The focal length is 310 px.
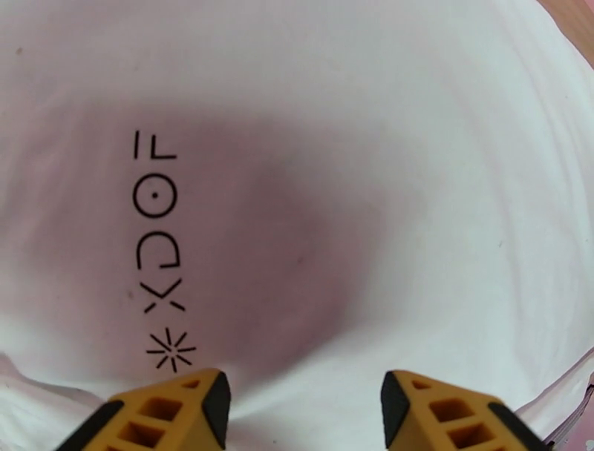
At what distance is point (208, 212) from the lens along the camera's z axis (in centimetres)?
9.3

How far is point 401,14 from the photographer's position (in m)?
0.104

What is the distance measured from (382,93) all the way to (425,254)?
0.065 m

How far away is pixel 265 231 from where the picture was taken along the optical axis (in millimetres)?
99

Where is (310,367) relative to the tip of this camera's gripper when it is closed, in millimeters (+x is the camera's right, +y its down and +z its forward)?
(1, 3, 19)

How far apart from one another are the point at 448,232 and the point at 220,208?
0.091 metres

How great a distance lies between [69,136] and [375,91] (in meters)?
0.109

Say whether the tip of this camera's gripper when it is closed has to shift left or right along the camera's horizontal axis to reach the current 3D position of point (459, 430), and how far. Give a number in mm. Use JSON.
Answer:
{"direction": "right", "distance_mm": 36}

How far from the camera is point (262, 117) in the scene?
0.308 feet

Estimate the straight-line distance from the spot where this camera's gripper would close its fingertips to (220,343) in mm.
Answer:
33

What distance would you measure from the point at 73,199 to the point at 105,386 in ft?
0.225

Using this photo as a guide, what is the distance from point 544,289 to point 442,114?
144mm

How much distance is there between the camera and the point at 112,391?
8.8 cm

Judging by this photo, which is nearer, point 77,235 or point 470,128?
point 77,235

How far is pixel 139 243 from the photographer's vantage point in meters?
0.087

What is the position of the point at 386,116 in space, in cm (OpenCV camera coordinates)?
(3.1, -4.2, 10.6)

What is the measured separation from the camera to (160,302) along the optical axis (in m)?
0.091

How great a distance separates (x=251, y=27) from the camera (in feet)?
0.290

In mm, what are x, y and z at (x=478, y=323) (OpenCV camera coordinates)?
(91, 47, 136)

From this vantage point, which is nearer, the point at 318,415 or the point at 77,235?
the point at 77,235

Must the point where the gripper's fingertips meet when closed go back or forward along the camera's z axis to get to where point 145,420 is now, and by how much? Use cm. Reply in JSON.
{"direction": "back", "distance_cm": 3.4}

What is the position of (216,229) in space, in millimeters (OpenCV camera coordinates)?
(-26, -1, 94)

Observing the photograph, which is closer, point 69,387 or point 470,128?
point 69,387

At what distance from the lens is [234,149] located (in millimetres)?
93

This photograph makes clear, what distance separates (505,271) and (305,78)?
0.136m
